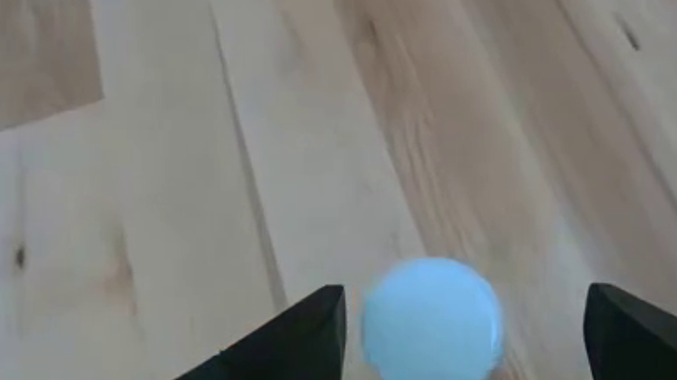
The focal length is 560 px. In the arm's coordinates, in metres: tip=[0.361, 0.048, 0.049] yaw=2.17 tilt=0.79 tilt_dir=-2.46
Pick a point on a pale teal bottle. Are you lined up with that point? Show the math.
Pale teal bottle: at (434, 328)
Going straight down, the gripper lands at: (469, 307)
Gap right in the picture ≈ -0.007 m
Gap up in the picture ≈ -0.005 m
Picture right, in the arm's axes = (cos(yaw), sin(yaw)) = (cos(2.17), sin(2.17)) = (-0.564, 0.826)
Picture up, in the arm's axes = (-sin(yaw), cos(yaw)) = (-0.826, -0.564)
Move = gap right · picture right + gap up · picture up = -0.007 · (-0.564, 0.826) + (-0.005) · (-0.826, -0.564) = (0.008, -0.003) m
Goal = tip + move = (0.361, 0.048) + (0.008, -0.003) = (0.369, 0.045) m
Distance to move = √(0.008² + (-0.003)²) = 0.009 m
Lined up (within 0.02 m)? 0.009 < 0.02, so yes
